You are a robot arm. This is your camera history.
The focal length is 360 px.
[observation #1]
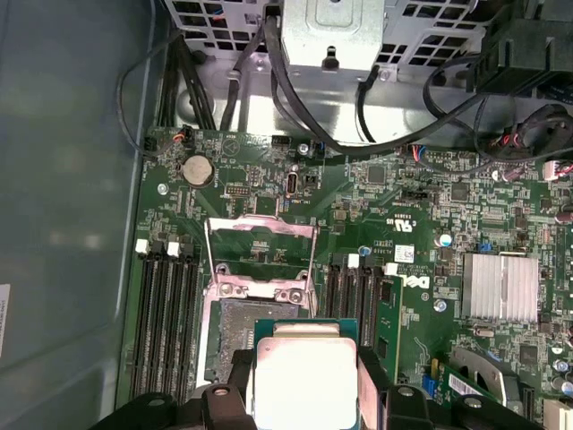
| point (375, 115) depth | 26.3 cm. |
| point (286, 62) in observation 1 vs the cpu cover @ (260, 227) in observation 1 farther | The cpu cover @ (260, 227) in observation 1. |
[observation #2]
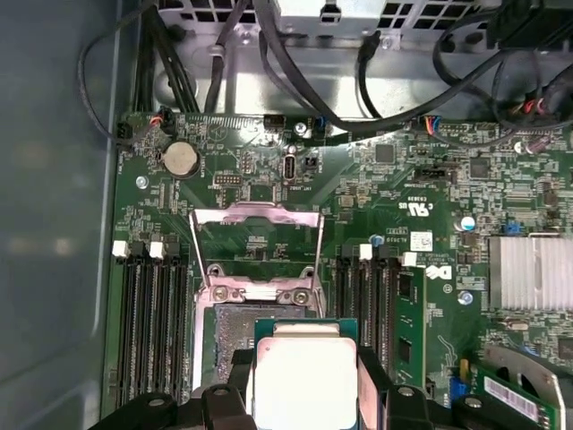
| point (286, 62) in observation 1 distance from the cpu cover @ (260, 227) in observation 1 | 10.9 cm. |
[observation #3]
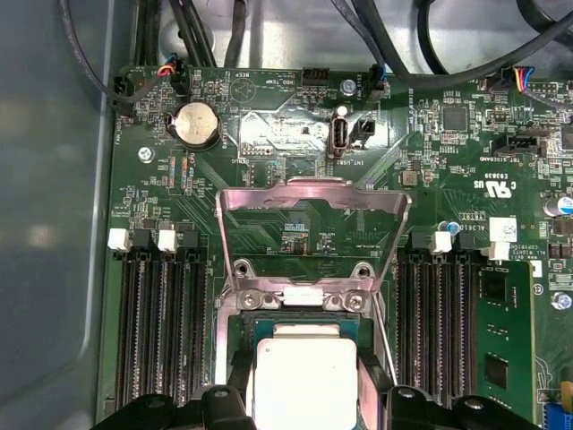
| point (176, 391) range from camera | 15.6 cm. |
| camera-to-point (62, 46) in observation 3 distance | 13.0 cm. |
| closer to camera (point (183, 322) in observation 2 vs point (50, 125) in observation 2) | Point (50, 125) in observation 2. |
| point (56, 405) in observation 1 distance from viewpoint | 17.7 cm. |
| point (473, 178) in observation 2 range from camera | 21.5 cm. |
